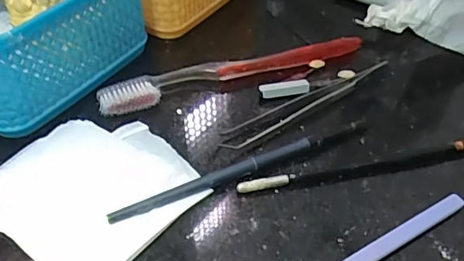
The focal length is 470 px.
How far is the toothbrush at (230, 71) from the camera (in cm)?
32.0
